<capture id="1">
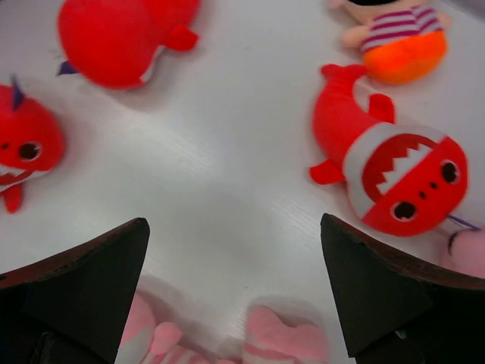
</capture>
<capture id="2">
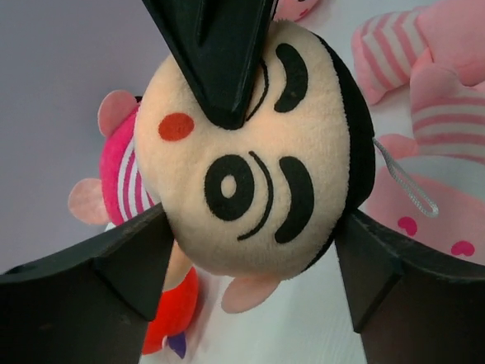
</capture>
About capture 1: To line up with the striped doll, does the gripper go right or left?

right

